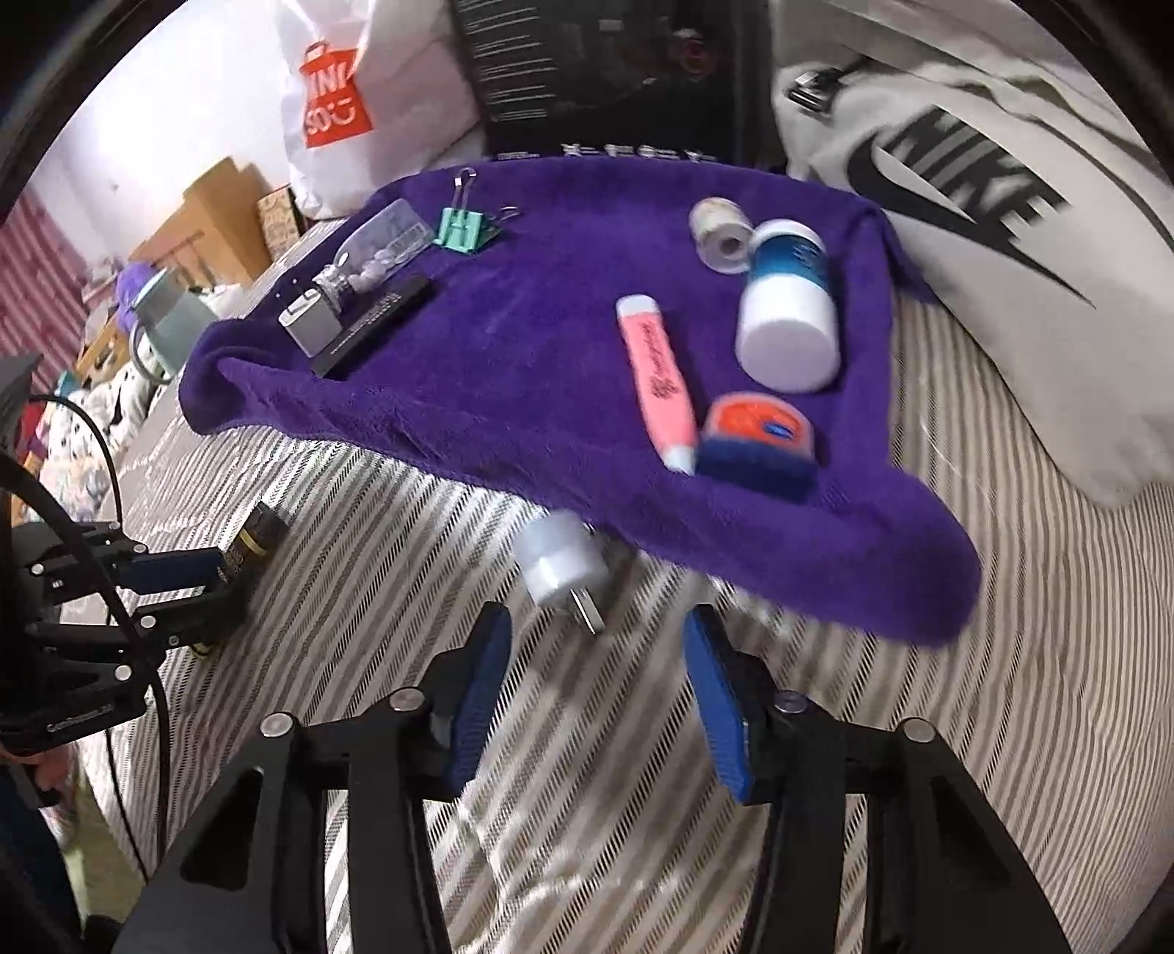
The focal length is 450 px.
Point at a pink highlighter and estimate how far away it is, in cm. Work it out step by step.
Position in the image: (666, 405)
Edges: (638, 391), (682, 378)
Size in the image = √((682 − 638)² + (391 − 378)²) = 46 px
Real size ≈ 1.6 cm
Depth = focal length × real size / size in the image = 450 × 1.6 / 46 = 15.7 cm
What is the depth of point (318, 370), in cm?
19.1
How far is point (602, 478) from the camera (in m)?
0.11
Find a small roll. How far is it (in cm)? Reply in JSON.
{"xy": [719, 227], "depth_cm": 17.1}
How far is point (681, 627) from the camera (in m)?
0.12
